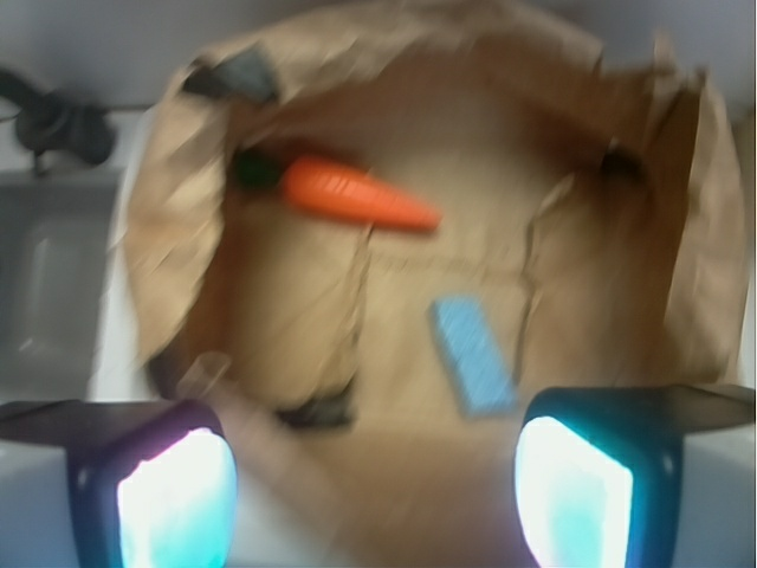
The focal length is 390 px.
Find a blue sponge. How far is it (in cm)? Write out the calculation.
Position in the image: (466, 340)
Endpoints: (451, 297), (494, 413)
Span in pixels = sqrt((494 - 451)^2 + (413 - 297)^2) = 124 px
Physical span ≈ 7.1 cm
Depth = focal length * physical span / span in pixels = 390 * 7.1 / 124 = 22.3 cm
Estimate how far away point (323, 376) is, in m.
0.24
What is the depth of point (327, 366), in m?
0.24
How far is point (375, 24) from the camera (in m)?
0.16
